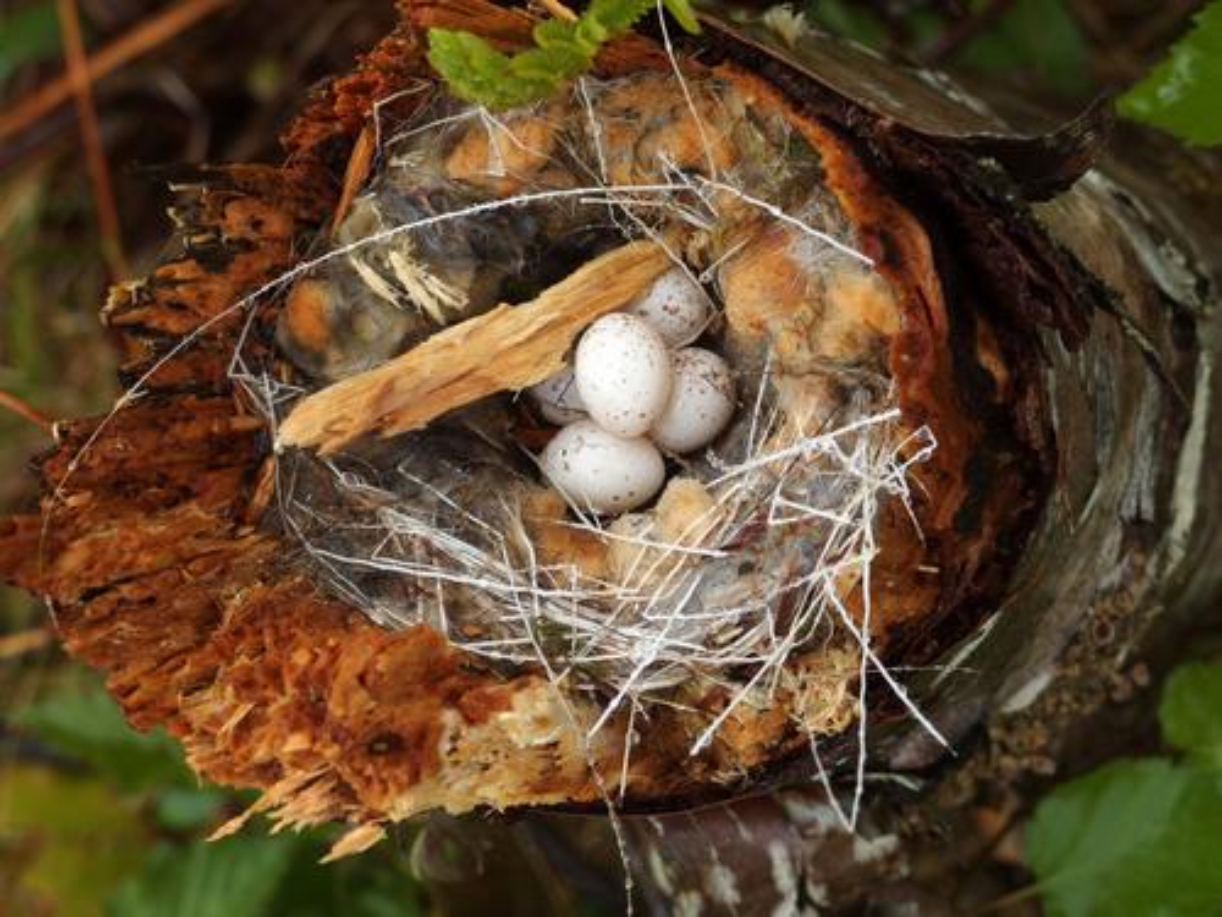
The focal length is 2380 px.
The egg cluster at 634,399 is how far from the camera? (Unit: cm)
roughly 30.3 cm
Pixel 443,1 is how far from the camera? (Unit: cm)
roughly 28.2 cm
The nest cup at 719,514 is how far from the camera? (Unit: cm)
roughly 28.8 cm
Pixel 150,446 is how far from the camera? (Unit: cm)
roughly 29.9 cm
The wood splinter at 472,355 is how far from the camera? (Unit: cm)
roughly 29.6 cm
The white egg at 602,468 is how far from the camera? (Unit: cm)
roughly 30.6 cm
